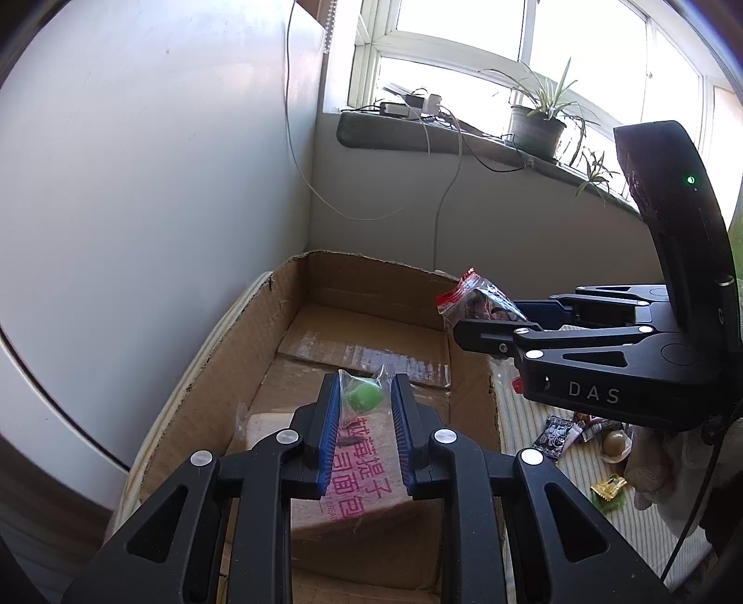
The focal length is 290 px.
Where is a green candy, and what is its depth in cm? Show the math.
Location: (365, 397)
Opposite edges: (351, 407), (379, 387)
Apparent span = √((379 - 351)² + (407 - 387)²) = 34 px
Physical span ≈ 1.5 cm
Depth = focal length · physical span / apparent span = 290 · 1.5 / 34 = 12.8 cm
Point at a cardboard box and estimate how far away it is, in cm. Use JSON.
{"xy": [329, 311], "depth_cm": 28.9}
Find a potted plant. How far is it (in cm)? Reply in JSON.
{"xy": [535, 128], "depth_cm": 47.3}
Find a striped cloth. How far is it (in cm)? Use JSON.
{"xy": [522, 420], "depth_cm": 21.4}
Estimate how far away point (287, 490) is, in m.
0.065
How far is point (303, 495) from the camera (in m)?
0.065
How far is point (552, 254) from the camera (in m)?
0.610
